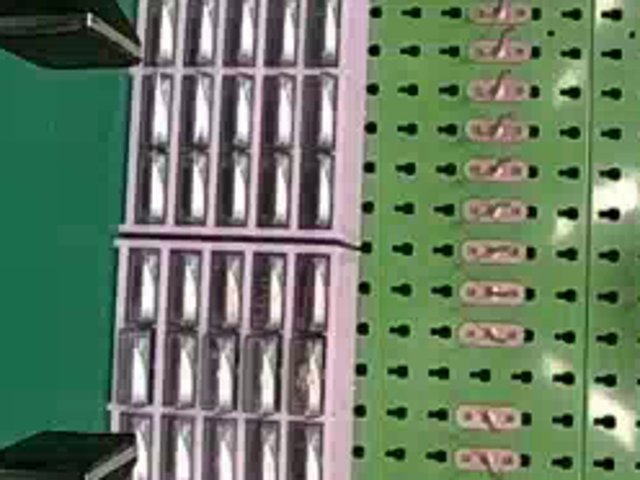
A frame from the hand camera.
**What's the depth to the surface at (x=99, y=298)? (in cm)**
56.1 centimeters

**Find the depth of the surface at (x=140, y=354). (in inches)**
22.0 inches

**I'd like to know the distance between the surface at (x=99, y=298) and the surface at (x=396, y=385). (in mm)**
340 millimeters

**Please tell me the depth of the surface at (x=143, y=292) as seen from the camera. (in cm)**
57.0 centimeters

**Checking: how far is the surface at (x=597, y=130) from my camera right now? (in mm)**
639 millimeters

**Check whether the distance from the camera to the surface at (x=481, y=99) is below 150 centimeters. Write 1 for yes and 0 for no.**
1

